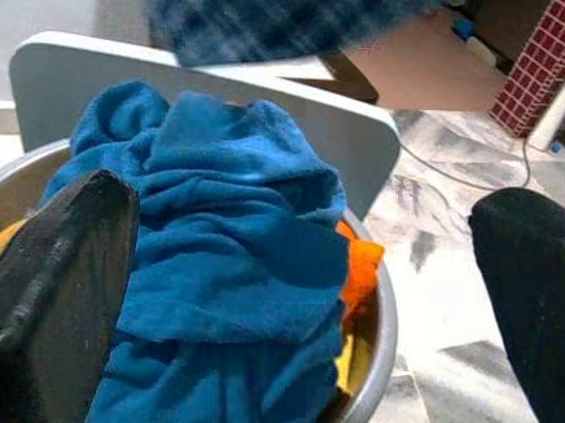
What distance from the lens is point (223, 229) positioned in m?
0.276

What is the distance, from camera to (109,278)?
0.086 metres

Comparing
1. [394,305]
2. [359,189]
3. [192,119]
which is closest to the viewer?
[192,119]

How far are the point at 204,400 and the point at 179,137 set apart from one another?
149 millimetres

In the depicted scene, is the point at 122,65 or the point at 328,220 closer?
the point at 328,220

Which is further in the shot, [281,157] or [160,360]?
[281,157]

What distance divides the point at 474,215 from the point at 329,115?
0.401 meters

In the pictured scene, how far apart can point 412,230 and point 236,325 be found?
3.961ft

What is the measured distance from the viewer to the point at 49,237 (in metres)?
0.070

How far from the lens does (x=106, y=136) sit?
33.4 centimetres

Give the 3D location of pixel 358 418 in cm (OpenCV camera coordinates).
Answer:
(4.6, 12.6, 32.3)

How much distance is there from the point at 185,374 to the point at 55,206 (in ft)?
0.567

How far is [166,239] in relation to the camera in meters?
0.265

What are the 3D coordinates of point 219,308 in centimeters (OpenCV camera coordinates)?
(-3.1, 4.8, 25.9)

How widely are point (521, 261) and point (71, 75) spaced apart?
1.590ft

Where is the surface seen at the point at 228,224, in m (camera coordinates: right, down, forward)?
(-0.029, 0.007, 0.277)

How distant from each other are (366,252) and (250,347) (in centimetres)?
17.1

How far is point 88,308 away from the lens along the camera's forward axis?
7.6 centimetres

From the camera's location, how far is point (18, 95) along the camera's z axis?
49.6cm

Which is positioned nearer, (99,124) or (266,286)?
(266,286)

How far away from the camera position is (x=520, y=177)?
171.4cm

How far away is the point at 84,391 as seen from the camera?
0.078 meters

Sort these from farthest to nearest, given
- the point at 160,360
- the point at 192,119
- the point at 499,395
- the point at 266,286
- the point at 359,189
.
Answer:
the point at 499,395, the point at 359,189, the point at 192,119, the point at 266,286, the point at 160,360
